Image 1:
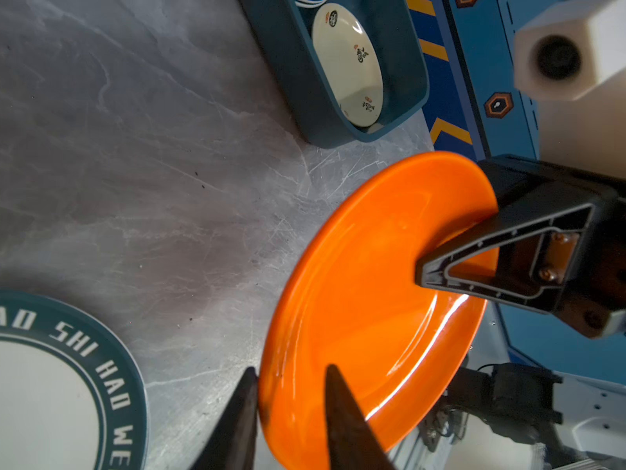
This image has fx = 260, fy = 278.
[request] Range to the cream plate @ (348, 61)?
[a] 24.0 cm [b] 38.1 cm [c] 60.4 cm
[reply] b
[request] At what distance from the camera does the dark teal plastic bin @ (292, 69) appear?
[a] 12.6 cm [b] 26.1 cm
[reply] b
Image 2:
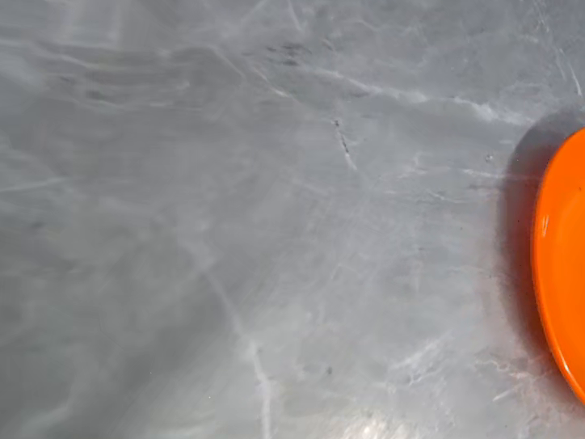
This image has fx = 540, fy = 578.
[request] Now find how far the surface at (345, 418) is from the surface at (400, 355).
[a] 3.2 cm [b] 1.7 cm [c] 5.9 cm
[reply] a
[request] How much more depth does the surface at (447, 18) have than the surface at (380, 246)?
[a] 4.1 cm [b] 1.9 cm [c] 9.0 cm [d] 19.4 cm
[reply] a
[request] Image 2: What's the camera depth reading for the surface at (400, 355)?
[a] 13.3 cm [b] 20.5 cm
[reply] b
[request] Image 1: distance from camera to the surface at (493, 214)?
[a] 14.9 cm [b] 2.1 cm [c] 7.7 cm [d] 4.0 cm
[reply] a
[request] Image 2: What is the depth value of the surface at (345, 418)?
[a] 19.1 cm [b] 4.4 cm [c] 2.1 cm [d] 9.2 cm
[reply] a
